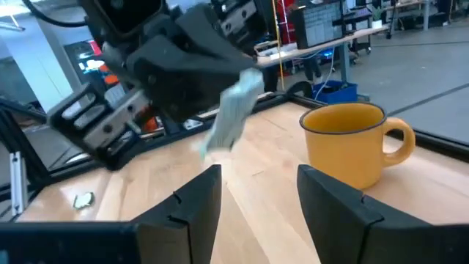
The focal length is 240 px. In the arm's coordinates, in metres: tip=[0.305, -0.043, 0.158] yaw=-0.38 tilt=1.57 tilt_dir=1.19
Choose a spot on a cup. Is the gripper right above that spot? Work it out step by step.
Cup: at (357, 162)
Where the gripper would land: below the picture
Offset right in the picture ≈ 0.117 m
Offset up in the picture ≈ 0.175 m
Picture right, in the arm's axes = (cos(yaw), sin(yaw)) = (cos(-0.38), sin(-0.38)) = (0.929, -0.371)
Picture up, in the arm's axes = (-sin(yaw), cos(yaw)) = (0.371, 0.929)
Move = offset right × picture right + offset up × picture up = 0.117 × (0.929, -0.371) + 0.175 × (0.371, 0.929) = (0.174, 0.119) m
New position = tip + move = (0.305, -0.043) + (0.174, 0.119) = (0.479, 0.076) m
Length of the move = √(0.174² + 0.119²) = 0.211 m
Lined up (within 0.02 m)? 0.211 ≥ 0.02, so no
